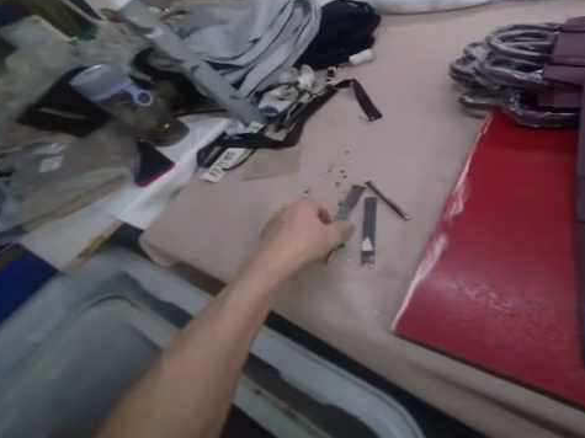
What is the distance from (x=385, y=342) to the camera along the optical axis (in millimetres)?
427

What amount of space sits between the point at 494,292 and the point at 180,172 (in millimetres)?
547

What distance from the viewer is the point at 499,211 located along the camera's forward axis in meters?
0.406

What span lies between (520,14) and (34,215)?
38.24 inches

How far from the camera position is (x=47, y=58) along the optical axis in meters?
0.988

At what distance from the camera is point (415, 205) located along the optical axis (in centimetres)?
48.0

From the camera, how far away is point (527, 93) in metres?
0.418

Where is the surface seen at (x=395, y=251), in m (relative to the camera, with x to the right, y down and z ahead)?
(0.121, 0.048, 0.467)

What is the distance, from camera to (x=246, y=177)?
25.74 inches

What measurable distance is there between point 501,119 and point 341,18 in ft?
1.623

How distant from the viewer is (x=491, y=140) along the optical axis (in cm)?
45.1

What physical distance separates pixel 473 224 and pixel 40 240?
68.7 cm

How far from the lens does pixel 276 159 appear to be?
2.117 feet

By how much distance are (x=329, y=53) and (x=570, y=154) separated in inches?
20.76

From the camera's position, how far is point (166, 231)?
665mm

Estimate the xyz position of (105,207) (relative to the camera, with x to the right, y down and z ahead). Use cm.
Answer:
(-29.8, -3.4, 70.5)

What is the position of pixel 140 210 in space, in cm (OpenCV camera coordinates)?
(-24.0, -2.5, 69.4)
